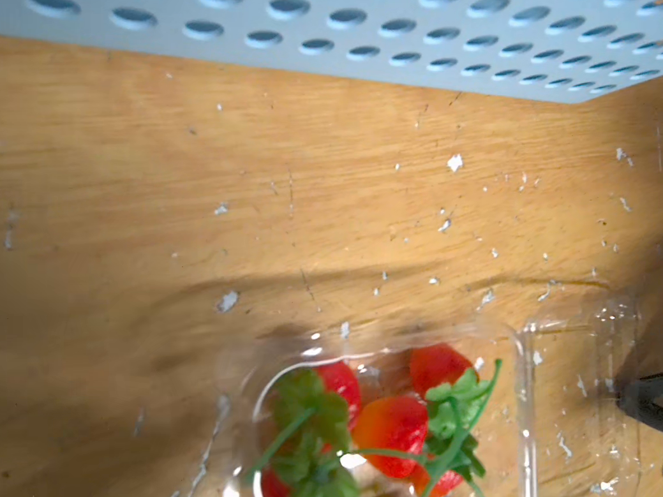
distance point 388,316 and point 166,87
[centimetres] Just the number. 9.9
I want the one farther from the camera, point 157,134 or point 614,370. point 614,370
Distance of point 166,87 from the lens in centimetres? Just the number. 12.1
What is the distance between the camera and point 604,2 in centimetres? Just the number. 11.1
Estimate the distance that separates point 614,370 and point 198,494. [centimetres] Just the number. 22.3
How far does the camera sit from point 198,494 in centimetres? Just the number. 11.9
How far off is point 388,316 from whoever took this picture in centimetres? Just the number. 15.6
